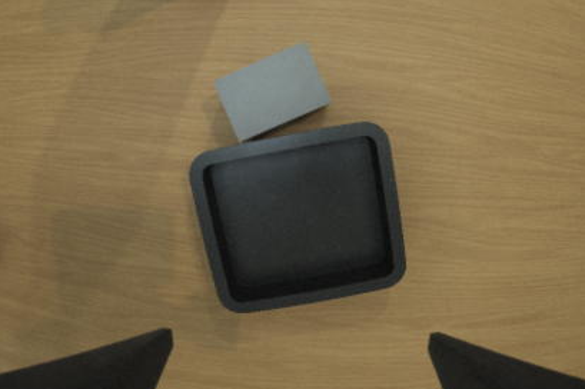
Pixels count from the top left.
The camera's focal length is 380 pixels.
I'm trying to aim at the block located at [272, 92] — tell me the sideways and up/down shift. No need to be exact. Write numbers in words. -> fifteen millimetres to the left; sixty-eight millimetres up
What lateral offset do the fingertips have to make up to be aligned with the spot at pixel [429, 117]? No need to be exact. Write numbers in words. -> seventy-seven millimetres to the right
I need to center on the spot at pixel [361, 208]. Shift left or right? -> right
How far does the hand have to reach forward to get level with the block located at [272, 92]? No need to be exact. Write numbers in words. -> one hundred fifteen millimetres
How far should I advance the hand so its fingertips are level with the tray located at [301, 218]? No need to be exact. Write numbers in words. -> one hundred forty-six millimetres
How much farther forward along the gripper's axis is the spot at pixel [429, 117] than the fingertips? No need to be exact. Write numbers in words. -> one hundred fifty millimetres
